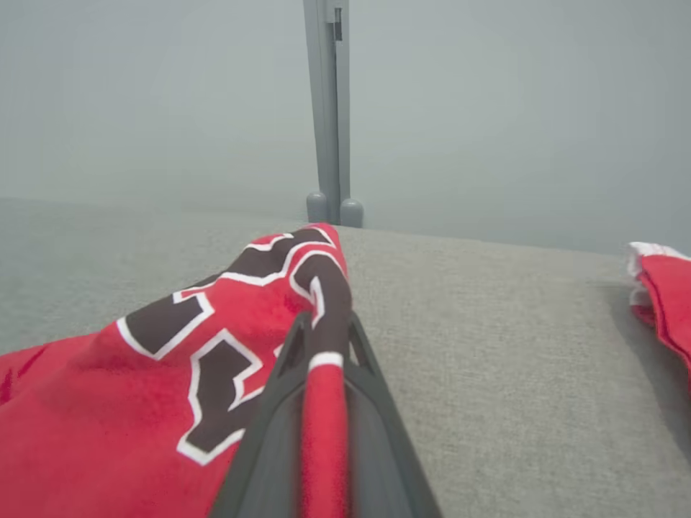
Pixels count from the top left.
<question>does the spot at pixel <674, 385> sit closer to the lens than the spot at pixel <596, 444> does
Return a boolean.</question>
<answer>False</answer>
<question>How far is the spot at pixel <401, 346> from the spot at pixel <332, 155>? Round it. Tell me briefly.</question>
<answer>That's roughly 45 cm.</answer>
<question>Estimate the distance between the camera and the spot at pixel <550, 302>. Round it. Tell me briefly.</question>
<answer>24 cm, roughly.</answer>
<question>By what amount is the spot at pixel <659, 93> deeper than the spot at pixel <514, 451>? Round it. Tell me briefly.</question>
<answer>I'd say 27 cm.</answer>
